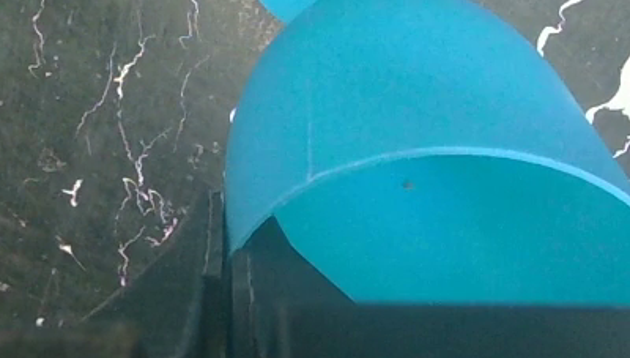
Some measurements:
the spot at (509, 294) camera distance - 15 centimeters
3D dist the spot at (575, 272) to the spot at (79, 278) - 27 centimeters
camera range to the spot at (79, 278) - 35 centimeters
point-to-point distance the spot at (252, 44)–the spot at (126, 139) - 8 centimeters
